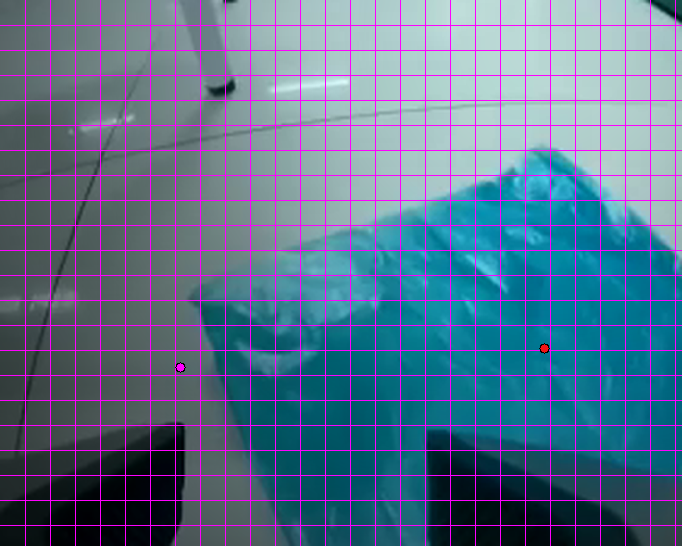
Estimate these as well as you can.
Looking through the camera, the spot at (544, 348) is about 189 mm away.
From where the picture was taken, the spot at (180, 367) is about 198 mm away.
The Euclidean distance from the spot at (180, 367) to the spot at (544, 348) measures 206 mm.
